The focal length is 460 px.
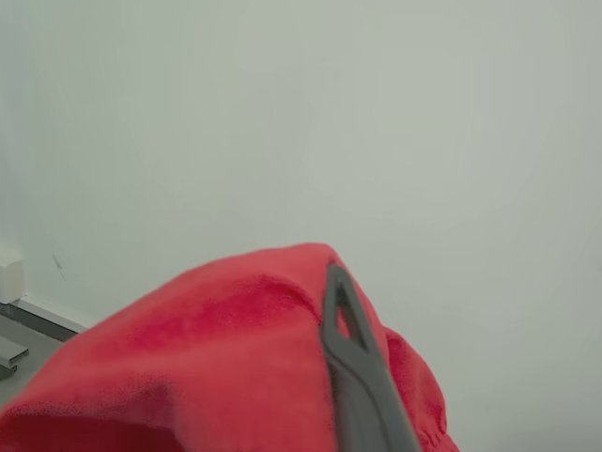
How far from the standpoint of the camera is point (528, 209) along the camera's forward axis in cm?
54.6

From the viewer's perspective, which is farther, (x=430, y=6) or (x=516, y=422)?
(x=516, y=422)

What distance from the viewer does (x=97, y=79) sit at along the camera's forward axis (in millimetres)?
760

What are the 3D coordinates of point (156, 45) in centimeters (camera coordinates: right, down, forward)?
(-21.5, -26.7, 69.8)

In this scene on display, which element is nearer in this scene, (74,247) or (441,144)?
(441,144)

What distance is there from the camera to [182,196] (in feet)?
2.47

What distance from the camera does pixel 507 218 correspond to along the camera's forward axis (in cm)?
55.9

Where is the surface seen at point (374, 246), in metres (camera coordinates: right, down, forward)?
(0.102, 0.029, 0.642)

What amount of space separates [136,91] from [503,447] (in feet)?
2.55

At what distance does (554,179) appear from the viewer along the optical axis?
1.728ft

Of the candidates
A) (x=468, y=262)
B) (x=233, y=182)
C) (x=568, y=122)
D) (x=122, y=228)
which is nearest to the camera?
(x=568, y=122)

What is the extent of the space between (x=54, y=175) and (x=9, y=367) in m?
0.35

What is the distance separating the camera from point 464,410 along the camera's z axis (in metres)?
0.65

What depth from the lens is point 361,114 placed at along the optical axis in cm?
60.2

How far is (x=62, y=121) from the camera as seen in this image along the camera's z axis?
2.674 feet

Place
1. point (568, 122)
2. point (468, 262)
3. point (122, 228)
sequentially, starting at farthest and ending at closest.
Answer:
point (122, 228) → point (468, 262) → point (568, 122)

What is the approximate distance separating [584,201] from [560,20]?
0.20 meters

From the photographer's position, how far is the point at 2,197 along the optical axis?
3.072 feet

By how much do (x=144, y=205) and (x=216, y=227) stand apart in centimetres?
14.5

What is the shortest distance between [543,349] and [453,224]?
0.677 feet

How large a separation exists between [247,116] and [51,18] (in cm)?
38.9

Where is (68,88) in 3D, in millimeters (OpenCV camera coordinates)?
(-392, -230, 790)

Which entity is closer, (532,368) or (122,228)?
(532,368)
